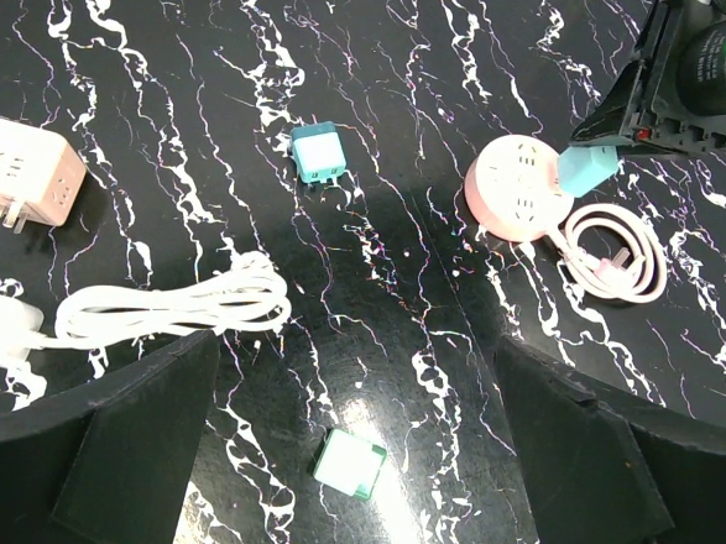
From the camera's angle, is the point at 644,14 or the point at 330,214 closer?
the point at 330,214

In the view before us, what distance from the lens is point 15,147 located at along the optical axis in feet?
1.16

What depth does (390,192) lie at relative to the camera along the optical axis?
459mm

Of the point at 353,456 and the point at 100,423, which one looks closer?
the point at 100,423

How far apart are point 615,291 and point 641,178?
0.495ft

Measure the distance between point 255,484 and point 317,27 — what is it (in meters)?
0.44

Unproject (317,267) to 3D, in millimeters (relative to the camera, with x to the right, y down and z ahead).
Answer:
(-40, -4, 425)

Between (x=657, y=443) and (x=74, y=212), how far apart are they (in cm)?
44.5

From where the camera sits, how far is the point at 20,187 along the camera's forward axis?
34.7cm

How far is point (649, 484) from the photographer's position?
0.07 m

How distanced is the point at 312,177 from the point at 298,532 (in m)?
0.29

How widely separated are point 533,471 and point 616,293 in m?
0.39

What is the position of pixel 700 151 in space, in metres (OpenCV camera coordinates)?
(0.236, -0.084, 0.336)

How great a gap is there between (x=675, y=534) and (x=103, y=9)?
1.885 ft

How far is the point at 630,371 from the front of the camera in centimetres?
44.7

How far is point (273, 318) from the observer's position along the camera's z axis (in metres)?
0.39

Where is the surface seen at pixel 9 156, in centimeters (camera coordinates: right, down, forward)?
(-25.8, -8.4, 35.0)

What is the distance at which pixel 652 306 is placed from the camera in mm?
472

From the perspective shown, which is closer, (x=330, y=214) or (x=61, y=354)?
(x=61, y=354)

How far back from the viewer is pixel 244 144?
449mm

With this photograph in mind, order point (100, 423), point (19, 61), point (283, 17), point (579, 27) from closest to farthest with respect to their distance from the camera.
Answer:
point (100, 423)
point (19, 61)
point (283, 17)
point (579, 27)

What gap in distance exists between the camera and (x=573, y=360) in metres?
0.44

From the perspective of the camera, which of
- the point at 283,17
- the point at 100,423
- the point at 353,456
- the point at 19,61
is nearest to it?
the point at 100,423
